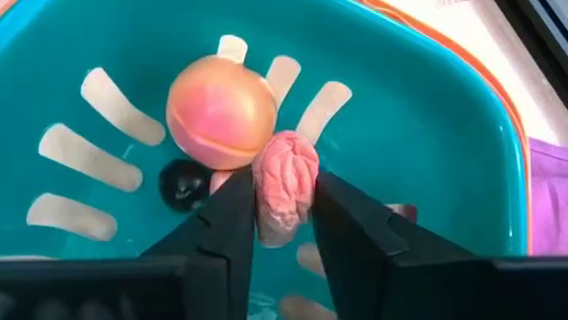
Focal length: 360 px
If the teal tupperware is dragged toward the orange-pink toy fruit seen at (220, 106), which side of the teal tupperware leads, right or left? right
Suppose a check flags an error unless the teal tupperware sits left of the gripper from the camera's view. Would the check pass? yes
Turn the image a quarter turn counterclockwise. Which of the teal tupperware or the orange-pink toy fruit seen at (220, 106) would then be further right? the orange-pink toy fruit
